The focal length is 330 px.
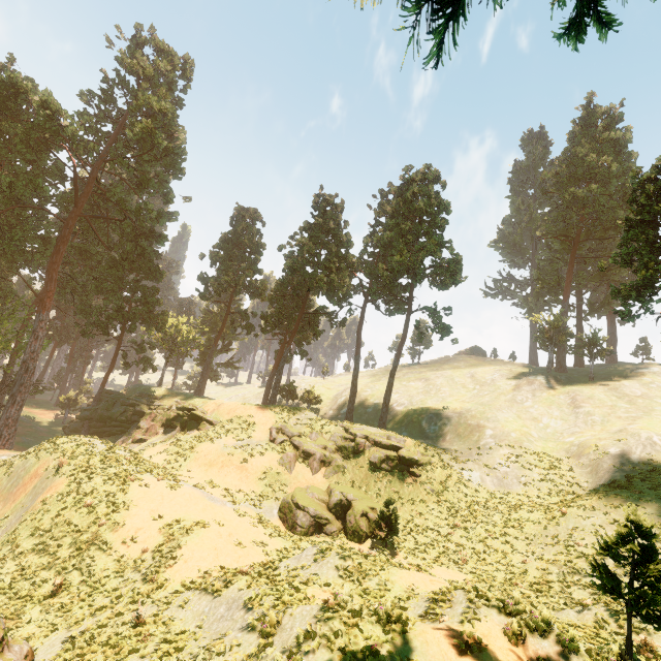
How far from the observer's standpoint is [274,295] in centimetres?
4800

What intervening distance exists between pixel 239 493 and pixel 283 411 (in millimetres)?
10871

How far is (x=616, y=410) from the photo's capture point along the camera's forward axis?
36.6m

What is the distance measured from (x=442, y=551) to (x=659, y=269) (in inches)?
980

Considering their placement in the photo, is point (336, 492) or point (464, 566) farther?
point (336, 492)

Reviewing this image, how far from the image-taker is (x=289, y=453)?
30.7 m

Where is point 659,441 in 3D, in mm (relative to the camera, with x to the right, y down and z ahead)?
(27542, 9296, 27672)

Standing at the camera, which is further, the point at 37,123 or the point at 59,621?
the point at 37,123

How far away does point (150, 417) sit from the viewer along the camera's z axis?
40625 mm

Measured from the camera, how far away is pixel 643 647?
1111 cm

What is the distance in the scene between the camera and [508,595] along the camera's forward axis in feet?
32.9

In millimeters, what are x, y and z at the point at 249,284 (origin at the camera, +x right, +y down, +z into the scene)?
(-11706, -6636, 47719)

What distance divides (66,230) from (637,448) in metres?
58.9

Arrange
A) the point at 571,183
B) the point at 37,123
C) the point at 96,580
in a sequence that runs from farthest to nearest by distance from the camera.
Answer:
the point at 571,183 > the point at 37,123 > the point at 96,580

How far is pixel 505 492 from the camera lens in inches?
1108

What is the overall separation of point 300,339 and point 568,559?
38.0 m

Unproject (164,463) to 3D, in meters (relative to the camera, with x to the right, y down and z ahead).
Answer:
(-14.61, 11.70, 29.12)

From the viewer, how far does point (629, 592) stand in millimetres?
8586

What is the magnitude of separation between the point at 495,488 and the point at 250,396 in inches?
2052

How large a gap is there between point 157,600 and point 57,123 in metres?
44.0

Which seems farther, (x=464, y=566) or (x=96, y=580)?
(x=464, y=566)

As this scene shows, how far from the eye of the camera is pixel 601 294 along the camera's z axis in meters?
69.0

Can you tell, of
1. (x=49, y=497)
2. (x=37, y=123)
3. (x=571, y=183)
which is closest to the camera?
(x=49, y=497)
